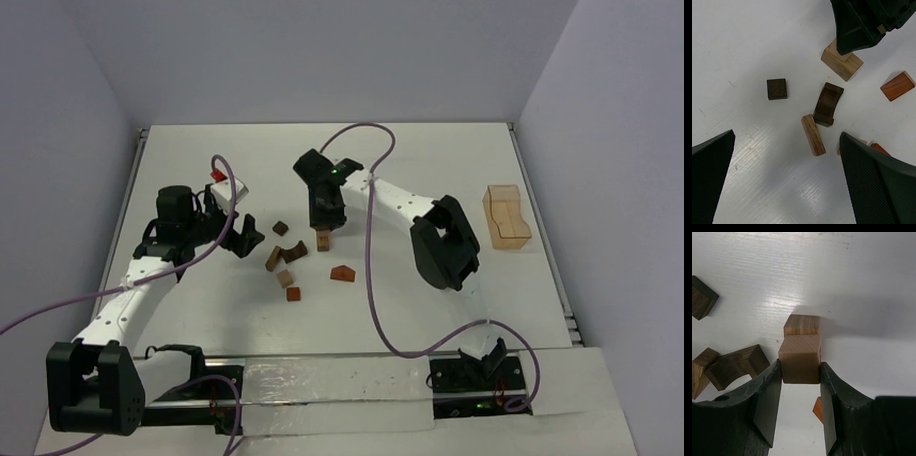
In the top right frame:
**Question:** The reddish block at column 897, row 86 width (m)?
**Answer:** It's about 0.028 metres across.

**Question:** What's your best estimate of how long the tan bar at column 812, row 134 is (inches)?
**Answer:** I'd say 2.3 inches.

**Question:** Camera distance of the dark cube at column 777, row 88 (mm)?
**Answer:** Roughly 285 millimetres from the viewpoint.

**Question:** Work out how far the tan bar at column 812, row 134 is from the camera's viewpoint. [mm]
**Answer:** The camera is 259 millimetres from the tan bar at column 812, row 134.

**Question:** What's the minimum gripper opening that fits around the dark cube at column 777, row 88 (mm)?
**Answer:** About 30 millimetres across.

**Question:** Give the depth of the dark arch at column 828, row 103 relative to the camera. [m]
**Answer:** That's 0.286 metres.

